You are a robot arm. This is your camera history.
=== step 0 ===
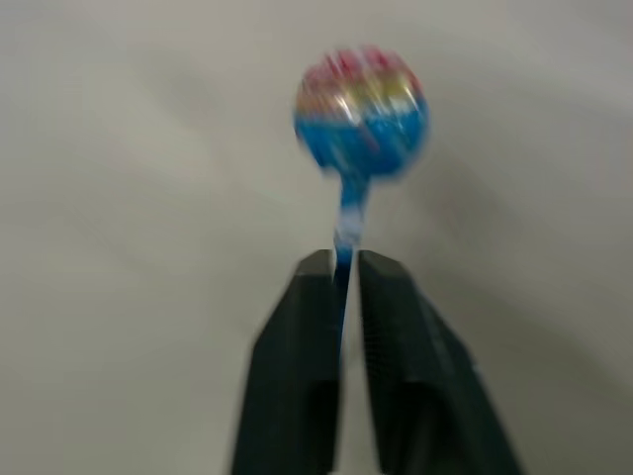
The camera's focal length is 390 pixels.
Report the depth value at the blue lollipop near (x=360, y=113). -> Approximately 8.8 centimetres.
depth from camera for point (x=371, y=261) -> Around 9.2 centimetres.
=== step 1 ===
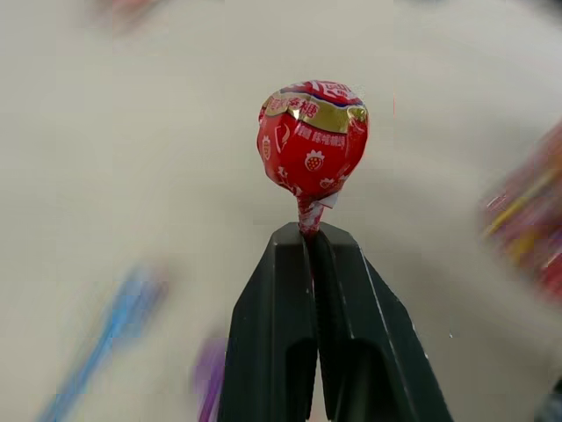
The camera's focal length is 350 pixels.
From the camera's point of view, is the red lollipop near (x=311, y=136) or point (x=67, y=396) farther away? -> Point (x=67, y=396) sits farther back.
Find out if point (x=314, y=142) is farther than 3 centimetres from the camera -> yep
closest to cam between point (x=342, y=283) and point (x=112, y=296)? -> The nearer one is point (x=342, y=283).
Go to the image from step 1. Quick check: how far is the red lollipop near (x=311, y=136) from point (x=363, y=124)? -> approx 1.4 centimetres
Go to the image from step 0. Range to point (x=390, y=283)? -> Its depth is about 8.0 centimetres.
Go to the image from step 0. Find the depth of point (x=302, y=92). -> I'd estimate 9.6 centimetres.
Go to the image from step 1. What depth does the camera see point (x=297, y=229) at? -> It's about 8.7 centimetres away.
